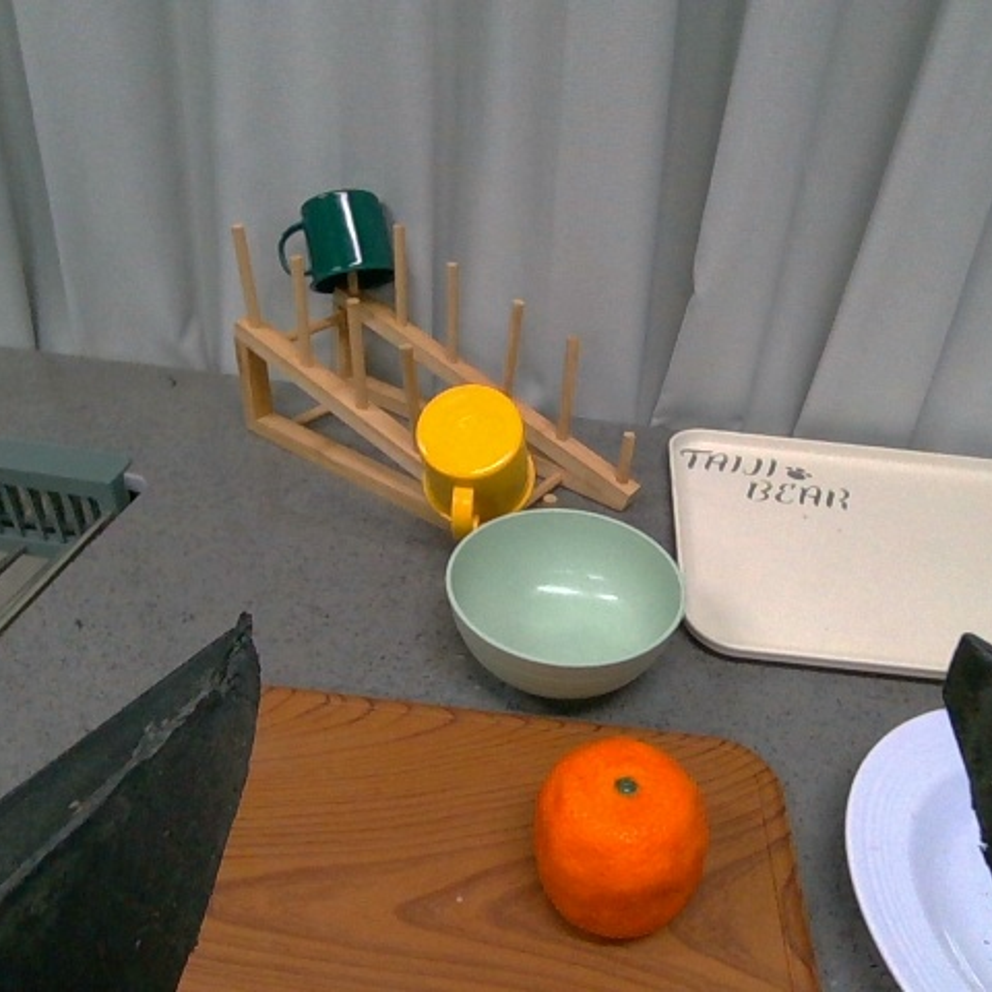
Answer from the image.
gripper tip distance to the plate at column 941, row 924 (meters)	0.35
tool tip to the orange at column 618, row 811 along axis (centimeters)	14
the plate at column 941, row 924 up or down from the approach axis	down
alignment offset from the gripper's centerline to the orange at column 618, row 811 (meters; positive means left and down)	-0.03, 0.20
